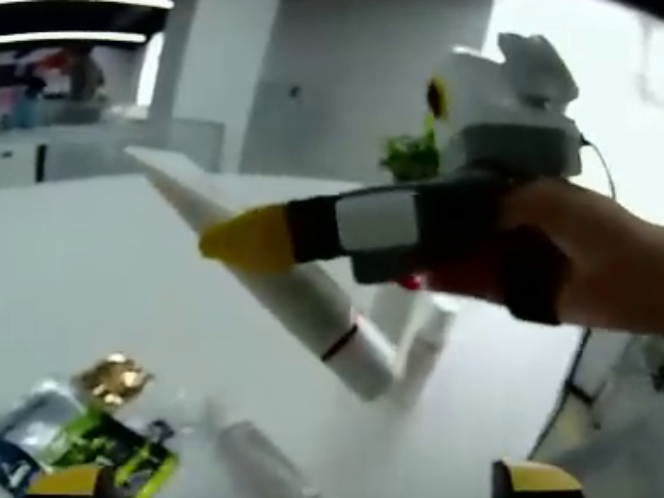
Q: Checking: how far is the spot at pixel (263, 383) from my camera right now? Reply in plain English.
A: Looking through the camera, the spot at pixel (263, 383) is about 326 mm away.
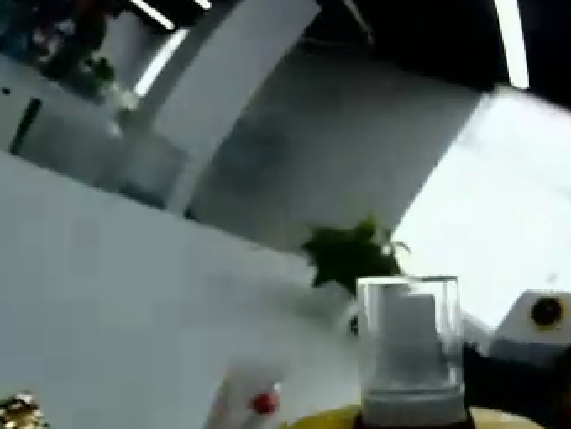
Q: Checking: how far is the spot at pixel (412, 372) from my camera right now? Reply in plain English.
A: Looking through the camera, the spot at pixel (412, 372) is about 86 mm away.
